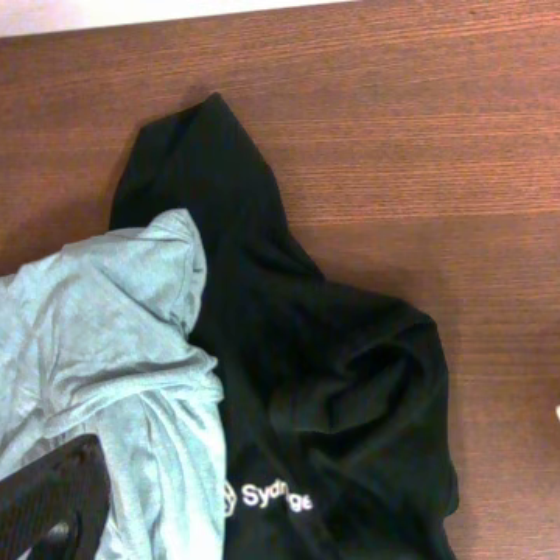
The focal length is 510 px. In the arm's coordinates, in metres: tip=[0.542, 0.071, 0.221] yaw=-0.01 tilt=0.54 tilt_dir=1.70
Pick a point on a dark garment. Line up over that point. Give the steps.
Dark garment: pixel (327, 349)
Spot straight below the gripper: (366, 368)
Offset right in the picture ≈ -0.023 m
Offset up in the picture ≈ 0.010 m
Picture right, in the arm's axes = (cos(yaw), sin(yaw)) = (cos(-0.01), sin(-0.01)) = (1.000, -0.010)
Picture up, in the arm's axes = (-sin(yaw), cos(yaw)) = (0.010, 1.000)
Move = offset right * picture right + offset up * picture up = -0.023 * (1.000, -0.010) + 0.010 * (0.010, 1.000) = (-0.023, 0.010) m
New position = tip + move = (0.542, 0.071) + (-0.023, 0.010) = (0.519, 0.081) m
Length of the move = sqrt((-0.023)^2 + 0.010^2) = 0.025 m
Lined up already (within 0.02 m)? 0.025 >= 0.02, so no
